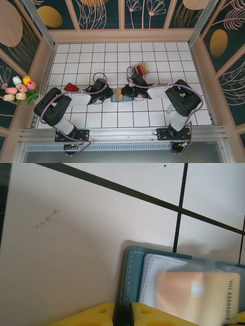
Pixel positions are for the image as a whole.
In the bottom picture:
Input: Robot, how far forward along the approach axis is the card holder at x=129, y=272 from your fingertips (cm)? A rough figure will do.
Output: 1cm in the pointing direction.
